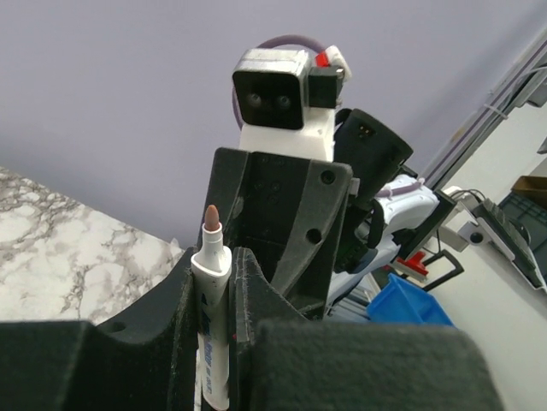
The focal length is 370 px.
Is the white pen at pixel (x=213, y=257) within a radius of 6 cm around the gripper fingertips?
Yes.
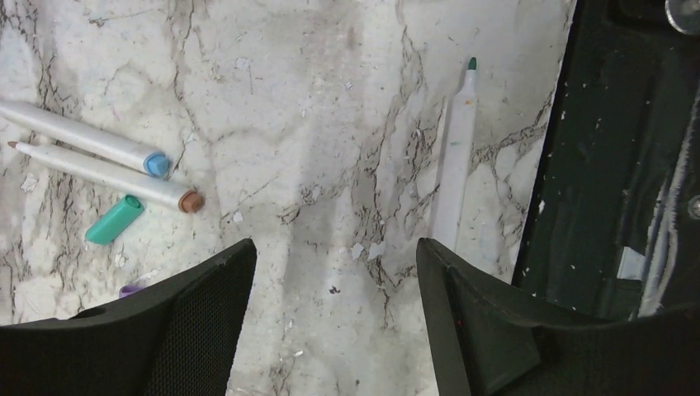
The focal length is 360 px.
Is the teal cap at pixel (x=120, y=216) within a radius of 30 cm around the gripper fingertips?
Yes.
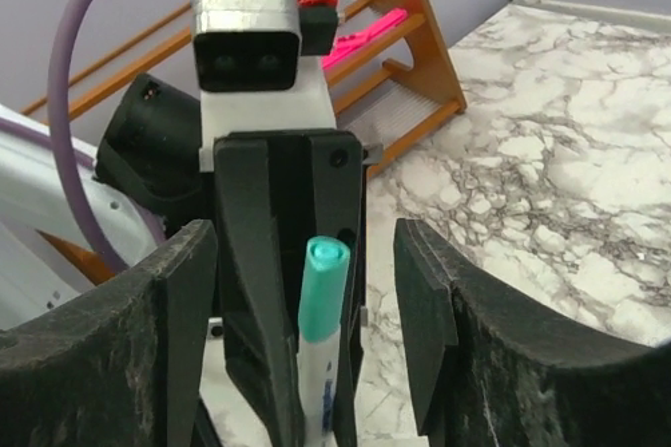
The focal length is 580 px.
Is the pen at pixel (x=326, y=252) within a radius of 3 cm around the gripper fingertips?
Yes.
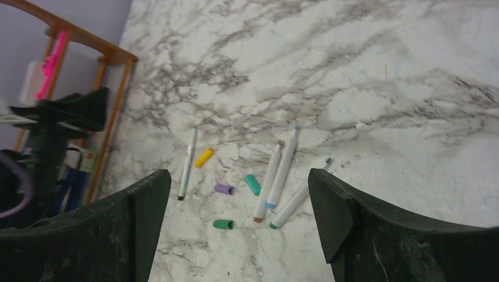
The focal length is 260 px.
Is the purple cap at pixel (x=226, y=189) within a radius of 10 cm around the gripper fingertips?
No.
